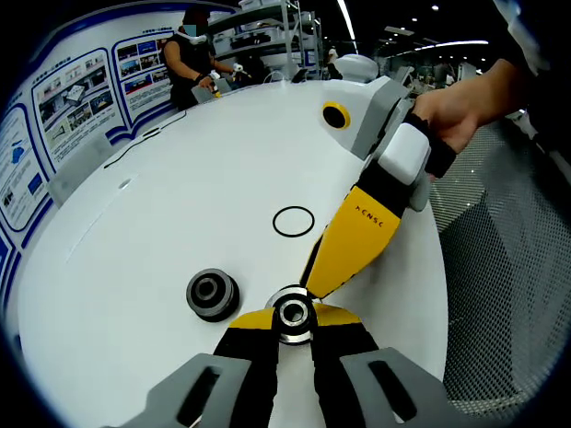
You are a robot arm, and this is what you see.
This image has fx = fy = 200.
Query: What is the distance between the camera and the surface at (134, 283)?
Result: 16.3 cm.
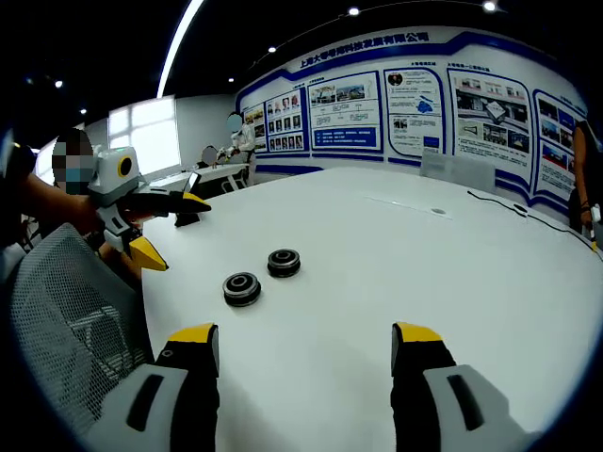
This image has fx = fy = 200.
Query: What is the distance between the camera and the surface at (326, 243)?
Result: 32.3 cm.
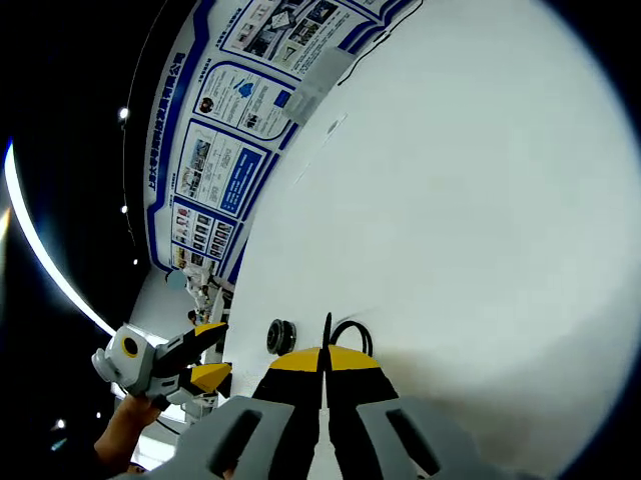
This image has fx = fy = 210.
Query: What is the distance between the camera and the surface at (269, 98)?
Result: 165.5 cm.
